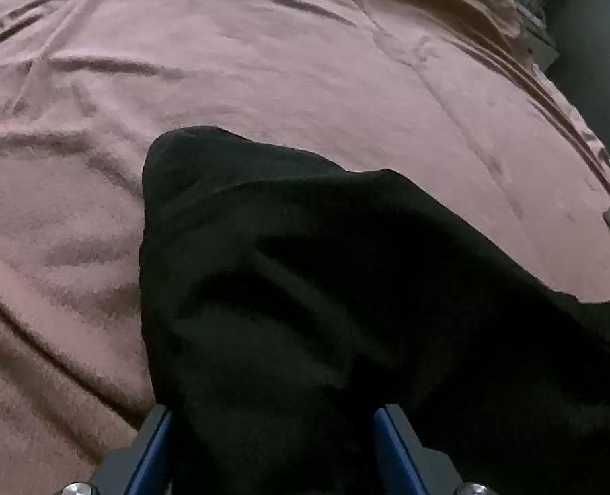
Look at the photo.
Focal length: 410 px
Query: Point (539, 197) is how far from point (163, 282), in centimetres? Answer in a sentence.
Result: The straight-line distance between point (163, 282) and point (539, 197) is 34.9cm.
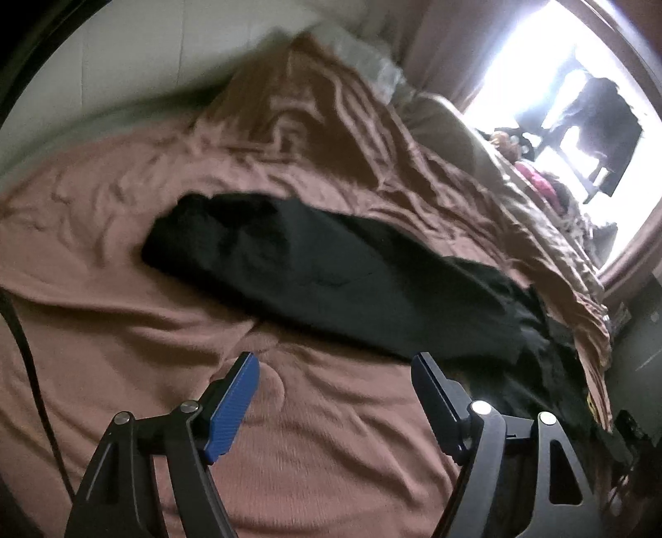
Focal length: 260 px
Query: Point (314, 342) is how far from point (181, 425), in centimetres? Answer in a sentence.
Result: The straight-line distance between point (181, 425) and point (314, 342) is 15.5cm.
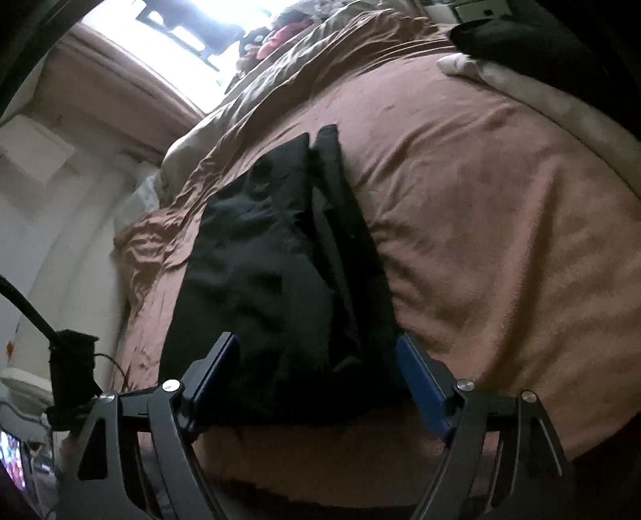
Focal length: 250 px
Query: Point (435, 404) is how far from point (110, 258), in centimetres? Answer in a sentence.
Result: The straight-line distance between point (110, 258) and point (435, 404) is 143.9cm.
